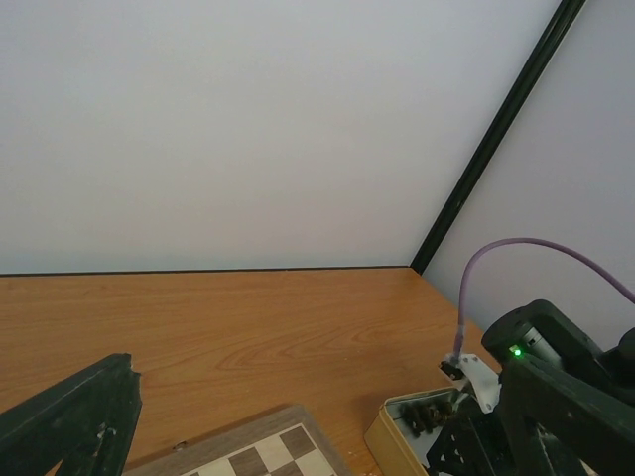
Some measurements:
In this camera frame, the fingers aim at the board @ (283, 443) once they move down.
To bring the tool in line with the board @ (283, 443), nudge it left.
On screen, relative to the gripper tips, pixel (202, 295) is higher.
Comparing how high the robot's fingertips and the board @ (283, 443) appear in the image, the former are higher.
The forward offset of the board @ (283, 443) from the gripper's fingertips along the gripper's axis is 8 in.
